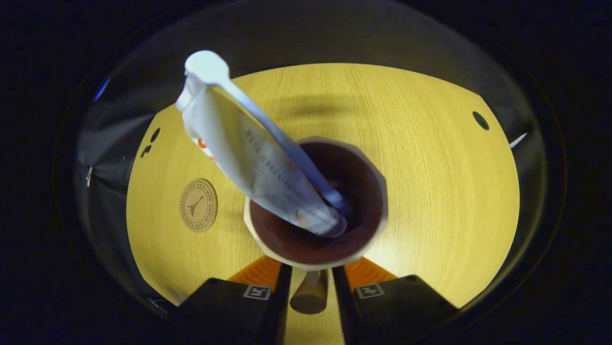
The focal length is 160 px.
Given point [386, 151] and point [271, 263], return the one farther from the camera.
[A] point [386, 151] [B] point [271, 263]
A
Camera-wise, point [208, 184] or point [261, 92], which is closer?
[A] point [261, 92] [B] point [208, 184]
B
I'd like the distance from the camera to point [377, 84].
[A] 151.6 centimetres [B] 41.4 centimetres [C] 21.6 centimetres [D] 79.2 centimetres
C
